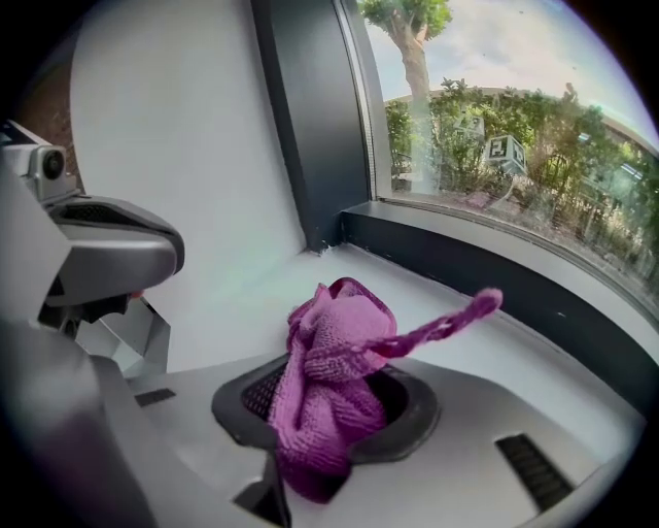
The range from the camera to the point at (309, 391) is 6 cm.
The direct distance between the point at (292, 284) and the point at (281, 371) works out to 13 cm.
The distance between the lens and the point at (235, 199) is 17 cm.
